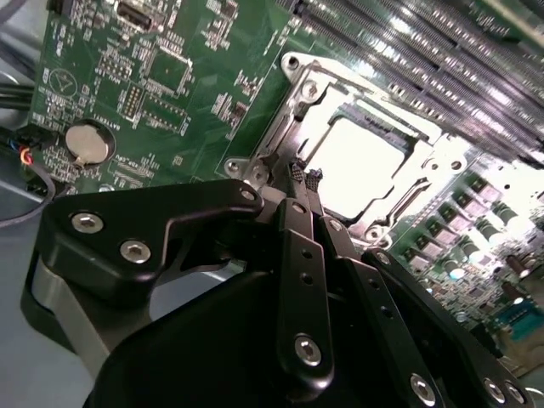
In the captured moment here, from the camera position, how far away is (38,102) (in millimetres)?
154

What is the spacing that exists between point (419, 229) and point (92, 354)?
168 mm

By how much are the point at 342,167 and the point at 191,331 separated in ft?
0.369

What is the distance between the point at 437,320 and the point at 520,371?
0.164 meters

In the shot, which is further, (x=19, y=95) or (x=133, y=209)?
(x=19, y=95)

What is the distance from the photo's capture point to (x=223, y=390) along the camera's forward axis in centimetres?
5.9

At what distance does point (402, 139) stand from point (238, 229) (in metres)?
0.093

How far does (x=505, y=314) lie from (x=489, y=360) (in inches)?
6.31

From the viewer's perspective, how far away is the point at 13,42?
0.156 metres

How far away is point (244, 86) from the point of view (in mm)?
148

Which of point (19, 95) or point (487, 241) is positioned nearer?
point (19, 95)

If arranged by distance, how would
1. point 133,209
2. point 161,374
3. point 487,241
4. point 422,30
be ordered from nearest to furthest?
point 161,374, point 133,209, point 422,30, point 487,241

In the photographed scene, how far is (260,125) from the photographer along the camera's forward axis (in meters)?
0.157

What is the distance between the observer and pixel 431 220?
182 mm

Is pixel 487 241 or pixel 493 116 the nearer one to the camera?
pixel 493 116

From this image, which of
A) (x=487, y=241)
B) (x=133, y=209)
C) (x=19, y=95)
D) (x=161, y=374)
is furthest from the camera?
(x=487, y=241)

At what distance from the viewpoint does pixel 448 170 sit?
16.5cm

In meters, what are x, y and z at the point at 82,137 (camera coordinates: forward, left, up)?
(0.156, 0.088, 0.030)

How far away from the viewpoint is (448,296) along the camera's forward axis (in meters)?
0.210

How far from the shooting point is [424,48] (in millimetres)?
135

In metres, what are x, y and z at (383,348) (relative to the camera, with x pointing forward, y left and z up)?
(0.072, -0.024, -0.032)

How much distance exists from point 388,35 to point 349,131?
4.1 centimetres

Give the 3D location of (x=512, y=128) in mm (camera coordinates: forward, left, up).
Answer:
(151, -110, 33)
